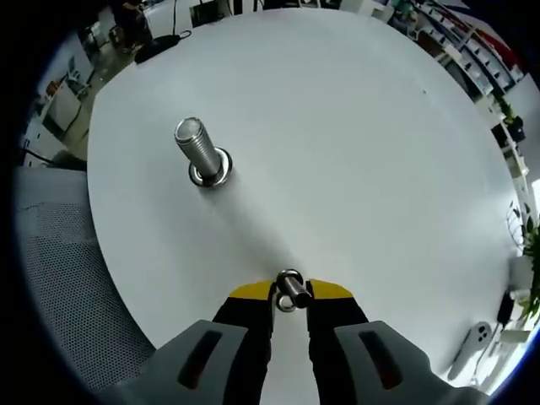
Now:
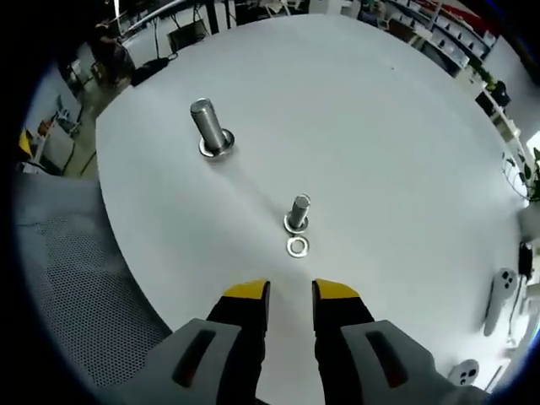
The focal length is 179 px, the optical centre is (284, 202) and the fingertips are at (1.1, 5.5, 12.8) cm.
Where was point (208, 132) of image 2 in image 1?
[200, 162]
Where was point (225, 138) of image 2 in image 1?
[221, 165]
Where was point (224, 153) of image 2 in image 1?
[219, 183]
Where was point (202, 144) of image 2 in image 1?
[193, 171]
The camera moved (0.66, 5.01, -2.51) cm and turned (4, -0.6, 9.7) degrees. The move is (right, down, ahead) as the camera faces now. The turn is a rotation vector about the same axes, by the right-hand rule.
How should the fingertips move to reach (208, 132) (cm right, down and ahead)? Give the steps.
In image 1: (200, 162)
Lens distortion: too large to triangulate
Depth by eye: about 13.7 cm
Right of the camera: about -6.5 cm
Down from the camera: about -6.0 cm
Offset = (right, down, depth) - fingertips = (-6.5, -6.0, 13.7) - (1.1, 5.5, 12.8) = (-7.6, -11.5, 0.9) cm
Between the fingers? no
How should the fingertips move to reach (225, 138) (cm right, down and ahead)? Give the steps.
In image 1: (221, 165)
Lens distortion: small
Corrected for the turn = (221, 165) rotated by (-4, 0.6, -9.7) degrees = (219, 189)
Disparity in y = 189 - 138 = 51 px
Pixels from centre = 189 - 202 = -13 px
Depth = (focal length * move down - pixels from centre * move ahead) / disparity = (179 * 5.01 - (-13) * (-2.51)) / 51 = (896.79 - 32.63) / 51 = 864.16 / 51 = 16.9 cm
Right of the camera: about -6.0 cm
Down from the camera: about -6.5 cm
Offset = (right, down, depth) - fingertips = (-6.0, -6.5, 16.9) - (1.1, 5.5, 12.8) = (-7.1, -12.0, 4.1) cm
Between the fingers? no
